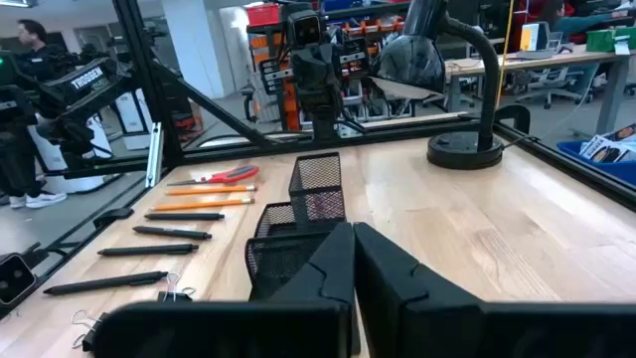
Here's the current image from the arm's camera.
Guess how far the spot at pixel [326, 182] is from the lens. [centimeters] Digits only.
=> 38.5
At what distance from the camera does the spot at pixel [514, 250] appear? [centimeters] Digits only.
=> 34.2
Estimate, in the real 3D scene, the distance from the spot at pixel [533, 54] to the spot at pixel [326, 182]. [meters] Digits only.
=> 2.280
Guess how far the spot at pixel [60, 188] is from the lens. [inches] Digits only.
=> 109.8
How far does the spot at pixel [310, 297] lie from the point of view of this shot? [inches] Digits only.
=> 2.3
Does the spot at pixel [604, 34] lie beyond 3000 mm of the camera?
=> no
